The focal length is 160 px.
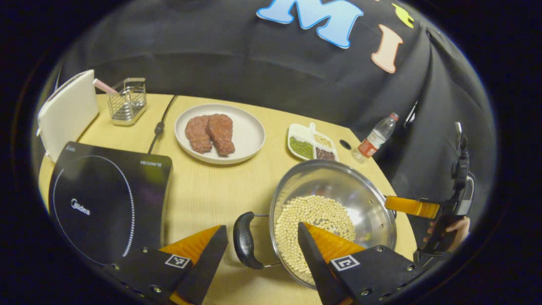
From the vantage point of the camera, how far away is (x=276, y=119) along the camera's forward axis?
1.627 feet

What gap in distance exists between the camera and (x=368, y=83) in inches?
21.54

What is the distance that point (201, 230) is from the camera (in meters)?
0.18

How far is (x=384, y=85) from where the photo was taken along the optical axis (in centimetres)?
55.7

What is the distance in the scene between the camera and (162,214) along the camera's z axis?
0.14 meters

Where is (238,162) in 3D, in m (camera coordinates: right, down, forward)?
(-0.061, 0.021, 0.284)

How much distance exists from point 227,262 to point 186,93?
56.2cm

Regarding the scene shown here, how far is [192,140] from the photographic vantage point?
28.1 cm

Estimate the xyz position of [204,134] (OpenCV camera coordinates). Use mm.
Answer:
(-141, -45, 308)

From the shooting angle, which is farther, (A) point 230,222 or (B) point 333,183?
(B) point 333,183

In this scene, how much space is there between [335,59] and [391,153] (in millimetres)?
664

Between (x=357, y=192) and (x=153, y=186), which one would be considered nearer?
(x=153, y=186)

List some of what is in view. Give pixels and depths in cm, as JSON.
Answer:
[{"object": "pot", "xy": [343, 196], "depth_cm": 29.8}]

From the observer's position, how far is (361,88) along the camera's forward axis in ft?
1.85

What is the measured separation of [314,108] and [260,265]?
24.93 inches

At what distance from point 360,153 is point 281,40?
516 mm

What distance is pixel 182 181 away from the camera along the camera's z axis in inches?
8.95

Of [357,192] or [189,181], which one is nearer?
[189,181]
